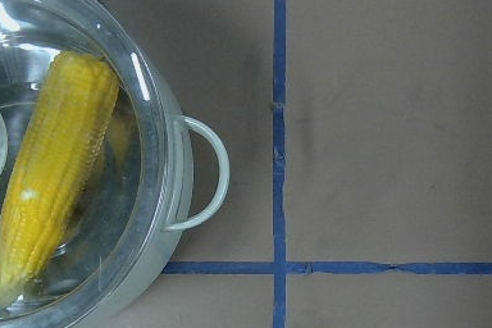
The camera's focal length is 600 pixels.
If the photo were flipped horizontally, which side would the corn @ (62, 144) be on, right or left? Right.
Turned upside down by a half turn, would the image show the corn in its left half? No.
